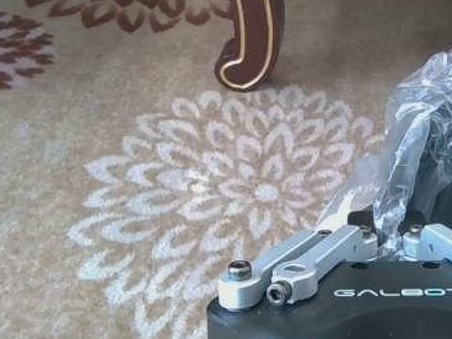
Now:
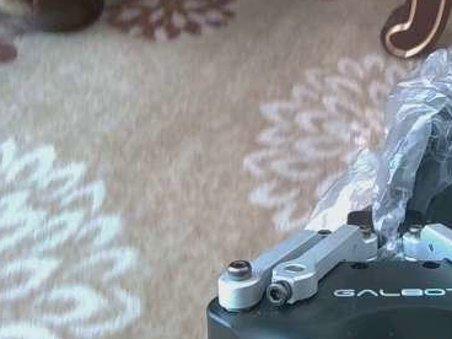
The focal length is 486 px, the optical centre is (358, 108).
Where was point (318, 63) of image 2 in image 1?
[150, 107]
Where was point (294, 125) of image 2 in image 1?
[125, 182]
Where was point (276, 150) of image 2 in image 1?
[107, 213]
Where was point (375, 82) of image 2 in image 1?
[212, 122]
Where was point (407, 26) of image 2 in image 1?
[239, 60]
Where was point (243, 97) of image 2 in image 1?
[66, 158]
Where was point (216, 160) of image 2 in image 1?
[36, 236]
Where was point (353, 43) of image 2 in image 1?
[187, 81]
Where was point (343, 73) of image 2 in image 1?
[178, 115]
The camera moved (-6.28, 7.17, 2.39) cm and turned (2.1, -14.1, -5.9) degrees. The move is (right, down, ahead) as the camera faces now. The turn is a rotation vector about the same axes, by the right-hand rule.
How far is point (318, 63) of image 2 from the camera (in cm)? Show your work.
Same point in image 1: (150, 107)
Lens distortion: small
Corrected for the turn = (150, 107) rotated by (-2.1, 14.1, 5.9) degrees = (280, 110)
Shift in y = 110 - 63 = 47 px
Pixels from centre = 110 - 108 = 2 px
Depth = (focal length * move down - pixels from centre * move ahead) / shift = (486 * 7.17 - 2 * 2.39) / 47 = (3484.62 - 4.78) / 47 = 3479.84 / 47 = 74.0 cm
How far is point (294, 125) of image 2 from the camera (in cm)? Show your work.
Same point in image 1: (125, 182)
Lens distortion: small
Corrected for the turn = (125, 182) rotated by (-2.1, 14.1, 5.9) degrees = (251, 177)
Shift in y = 177 - 125 = 52 px
Pixels from centre = 177 - 108 = 69 px
Depth = (focal length * move down - pixels from centre * move ahead) / shift = (486 * 7.17 - 69 * 2.39) / 52 = (3484.62 - 164.91) / 52 = 3319.71 / 52 = 63.8 cm
